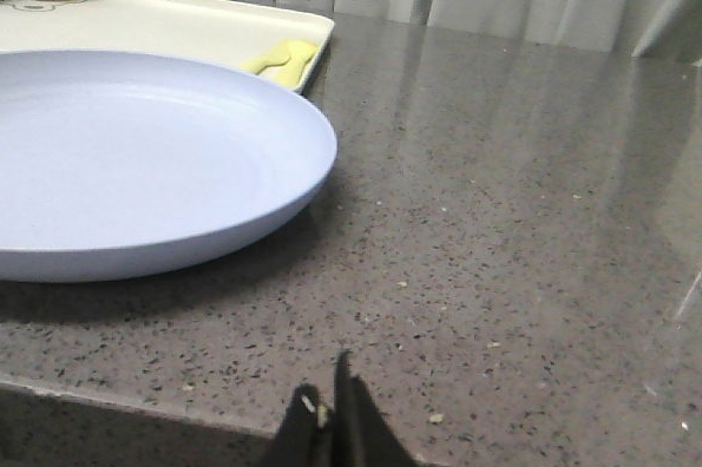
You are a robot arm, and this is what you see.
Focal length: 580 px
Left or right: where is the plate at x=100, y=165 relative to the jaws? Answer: Left
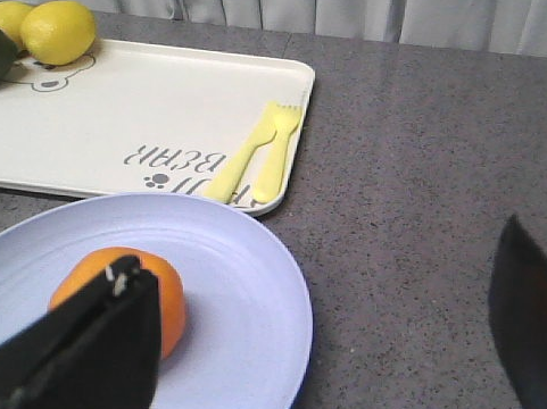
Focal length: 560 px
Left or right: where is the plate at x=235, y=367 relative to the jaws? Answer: Left
